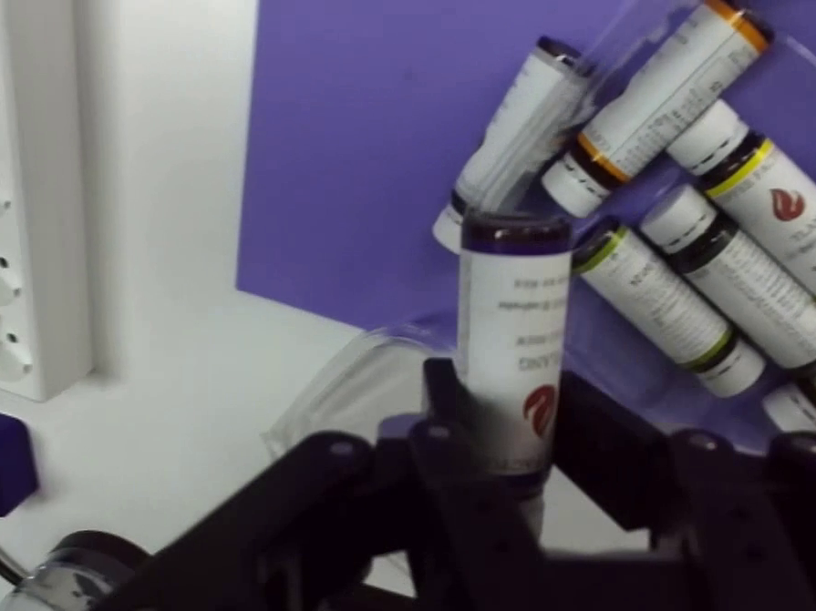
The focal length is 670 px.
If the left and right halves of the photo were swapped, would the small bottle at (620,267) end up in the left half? Yes
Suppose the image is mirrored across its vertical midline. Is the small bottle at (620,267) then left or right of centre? Left
